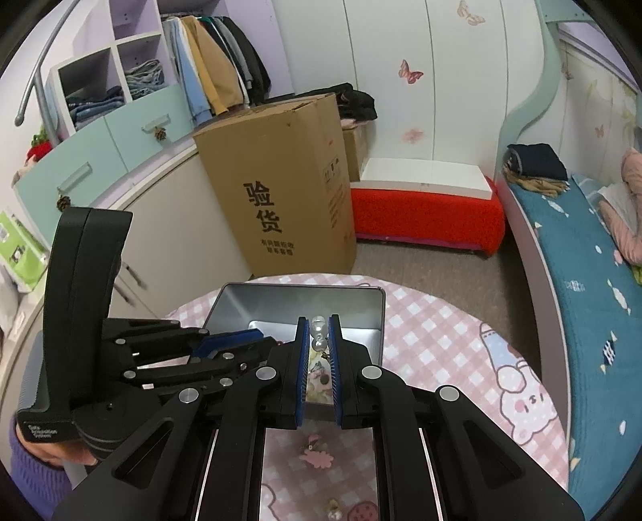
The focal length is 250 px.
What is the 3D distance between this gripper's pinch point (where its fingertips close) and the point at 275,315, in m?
0.12

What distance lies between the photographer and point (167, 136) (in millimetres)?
731

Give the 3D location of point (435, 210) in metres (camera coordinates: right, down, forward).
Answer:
(0.550, -0.260, 1.036)

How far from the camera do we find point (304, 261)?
1.01 meters

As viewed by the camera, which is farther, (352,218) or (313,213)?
(352,218)

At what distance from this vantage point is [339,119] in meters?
0.83

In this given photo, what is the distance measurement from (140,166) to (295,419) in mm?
965

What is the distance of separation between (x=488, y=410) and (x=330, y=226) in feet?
2.58

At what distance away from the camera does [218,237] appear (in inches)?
39.13

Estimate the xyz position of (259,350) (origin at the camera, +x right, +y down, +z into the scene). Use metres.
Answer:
(-0.040, 0.059, 0.164)

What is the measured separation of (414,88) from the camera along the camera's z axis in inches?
36.95

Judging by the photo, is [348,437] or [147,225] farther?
[147,225]

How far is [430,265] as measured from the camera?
3.882 ft

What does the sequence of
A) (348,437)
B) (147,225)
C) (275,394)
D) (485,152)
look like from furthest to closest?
(485,152)
(147,225)
(348,437)
(275,394)

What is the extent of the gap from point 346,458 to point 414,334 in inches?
5.18

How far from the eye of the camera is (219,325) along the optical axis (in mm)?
209

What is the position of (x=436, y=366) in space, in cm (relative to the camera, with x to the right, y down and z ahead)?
(10.9, 9.1, 19.4)

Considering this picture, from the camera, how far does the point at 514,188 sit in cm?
84.7

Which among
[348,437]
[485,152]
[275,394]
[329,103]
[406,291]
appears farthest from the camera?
[485,152]

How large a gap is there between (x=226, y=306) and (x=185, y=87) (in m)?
0.99

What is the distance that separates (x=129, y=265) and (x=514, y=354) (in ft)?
2.94

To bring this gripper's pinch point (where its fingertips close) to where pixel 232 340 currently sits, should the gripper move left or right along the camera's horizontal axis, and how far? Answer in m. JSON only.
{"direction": "left", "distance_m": 0.061}

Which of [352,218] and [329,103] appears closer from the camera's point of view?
[329,103]

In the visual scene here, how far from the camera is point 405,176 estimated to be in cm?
108.9

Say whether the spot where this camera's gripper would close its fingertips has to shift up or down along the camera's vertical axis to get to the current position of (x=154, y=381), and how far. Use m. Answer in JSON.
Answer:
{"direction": "down", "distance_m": 0.020}

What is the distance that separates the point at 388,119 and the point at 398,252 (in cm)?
73.1

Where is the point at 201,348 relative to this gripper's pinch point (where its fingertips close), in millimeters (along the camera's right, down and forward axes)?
(-78, 18, 18)
